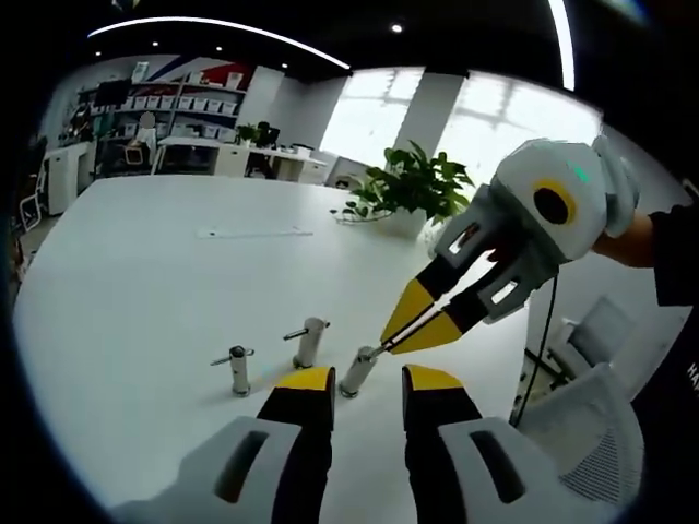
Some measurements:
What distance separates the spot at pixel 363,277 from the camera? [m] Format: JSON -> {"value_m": 0.469}
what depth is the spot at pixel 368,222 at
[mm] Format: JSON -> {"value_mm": 880}
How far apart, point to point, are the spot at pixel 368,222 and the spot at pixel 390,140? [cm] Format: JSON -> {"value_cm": 273.8}
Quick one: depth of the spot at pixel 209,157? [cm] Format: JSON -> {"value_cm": 285.7}
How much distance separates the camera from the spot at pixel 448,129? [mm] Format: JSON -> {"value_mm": 2326}
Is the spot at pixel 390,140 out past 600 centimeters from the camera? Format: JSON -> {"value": false}
